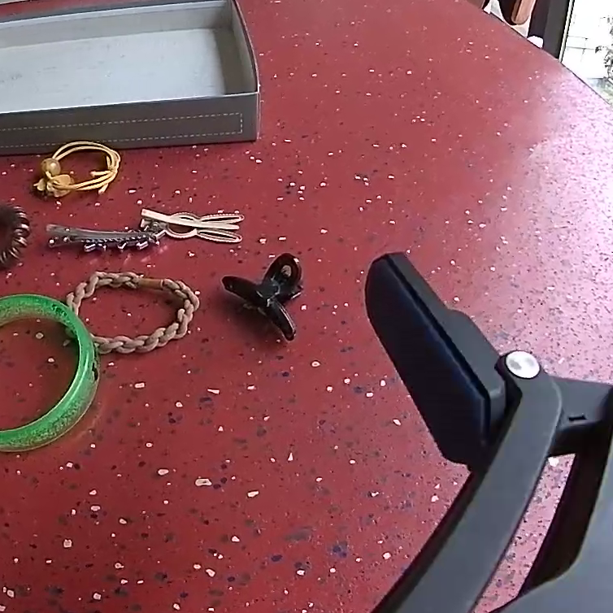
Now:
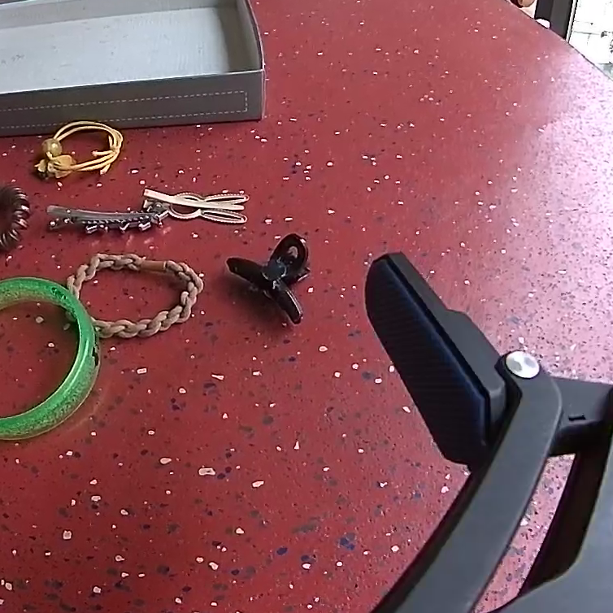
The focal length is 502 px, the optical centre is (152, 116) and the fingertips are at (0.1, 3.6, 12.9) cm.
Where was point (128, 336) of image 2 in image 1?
[127, 352]
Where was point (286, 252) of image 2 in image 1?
[280, 270]
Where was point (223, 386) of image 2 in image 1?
[219, 400]
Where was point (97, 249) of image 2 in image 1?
[96, 268]
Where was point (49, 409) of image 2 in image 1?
[49, 422]
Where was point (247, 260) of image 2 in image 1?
[242, 278]
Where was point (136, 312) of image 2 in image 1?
[133, 329]
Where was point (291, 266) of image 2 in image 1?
[285, 284]
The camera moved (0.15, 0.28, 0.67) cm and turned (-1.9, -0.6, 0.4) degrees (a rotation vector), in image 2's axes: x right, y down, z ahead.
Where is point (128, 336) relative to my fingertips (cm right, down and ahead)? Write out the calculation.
Same point in image 1: (127, 352)
Lens distortion: too large to triangulate
Depth by eye ≈ 19.9 cm
Right of the camera ≈ -1.0 cm
Down from the camera ≈ 9.4 cm
Offset = (right, down, depth) - fingertips = (-1.0, 9.4, 19.9) - (0.1, 3.6, 12.9) = (-1.1, 5.8, 7.0) cm
Would the fingertips close on that exact spot? no
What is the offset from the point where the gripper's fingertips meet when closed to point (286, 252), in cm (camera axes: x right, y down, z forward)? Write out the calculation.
Same point in image 1: (280, 270)
Lens distortion: small
Corrected for the turn = (280, 270) rotated by (1.9, 0.6, -0.4) degrees = (285, 251)
Shift in x = 285 - 286 = -1 px, too small to triangulate
Depth by eye ≈ 20.4 cm
Right of the camera ≈ 5.7 cm
Down from the camera ≈ 5.8 cm
Offset = (right, down, depth) - fingertips = (5.7, 5.8, 20.4) - (0.1, 3.6, 12.9) = (5.6, 2.2, 7.5) cm
Would the fingertips close on that exact spot? no
